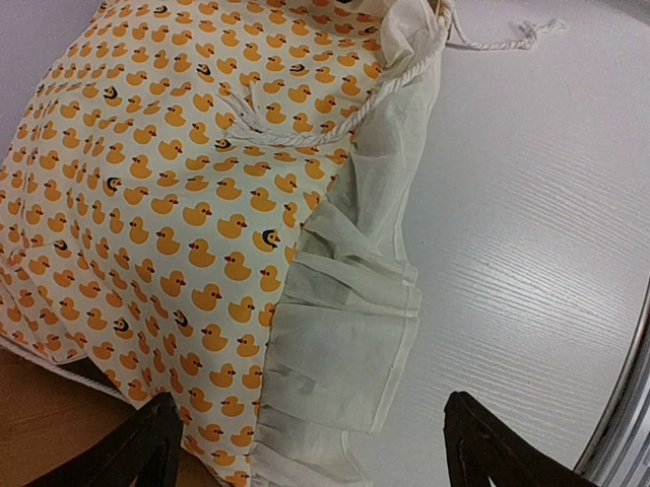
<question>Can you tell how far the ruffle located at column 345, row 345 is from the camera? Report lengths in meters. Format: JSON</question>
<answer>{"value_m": 0.203}</answer>
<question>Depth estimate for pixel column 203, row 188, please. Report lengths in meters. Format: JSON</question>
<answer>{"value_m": 0.207}</answer>
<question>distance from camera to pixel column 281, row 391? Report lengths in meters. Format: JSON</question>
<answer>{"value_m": 0.202}</answer>
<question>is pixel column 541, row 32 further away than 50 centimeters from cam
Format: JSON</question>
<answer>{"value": false}</answer>
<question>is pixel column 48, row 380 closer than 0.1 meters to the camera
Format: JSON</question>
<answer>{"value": false}</answer>
